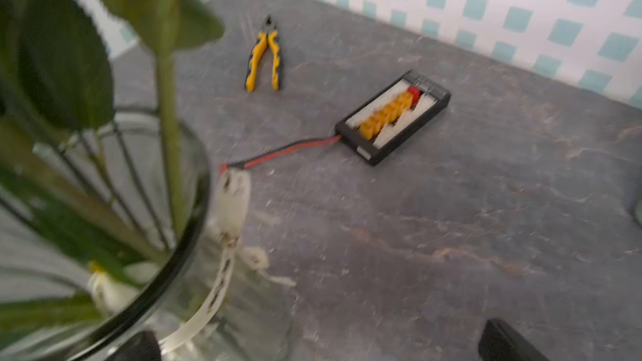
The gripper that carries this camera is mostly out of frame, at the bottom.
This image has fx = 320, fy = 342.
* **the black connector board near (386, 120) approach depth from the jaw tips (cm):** 31.8
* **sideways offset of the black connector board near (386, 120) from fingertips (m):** right by 0.086
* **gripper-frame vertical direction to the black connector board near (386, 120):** down
